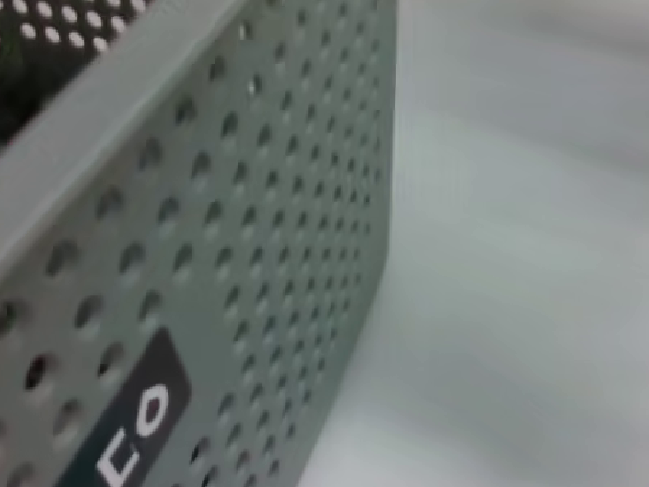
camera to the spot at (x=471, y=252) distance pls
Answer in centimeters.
29.5 centimetres

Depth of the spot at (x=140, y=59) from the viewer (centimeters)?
10.8 centimetres

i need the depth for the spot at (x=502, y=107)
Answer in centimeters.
34.7 centimetres

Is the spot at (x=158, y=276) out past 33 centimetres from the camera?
No

